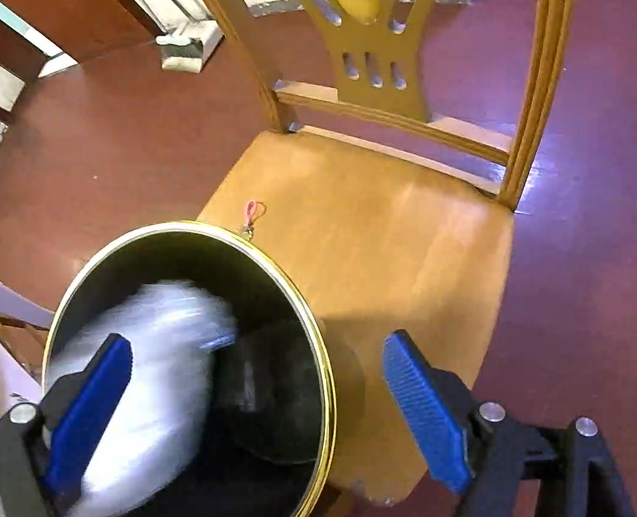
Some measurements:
[INFO] additional distance the dustpan near (x=189, y=45) beyond the yellow wooden chair near (x=404, y=250): 30 inches
[INFO] the spot at pixel (x=113, y=92) → the yellow wooden chair near (x=404, y=250) length: 65 inches
[INFO] the spot at pixel (x=515, y=410) observed depth: 26 inches
[INFO] depth to the spot at pixel (x=366, y=492): 15 inches
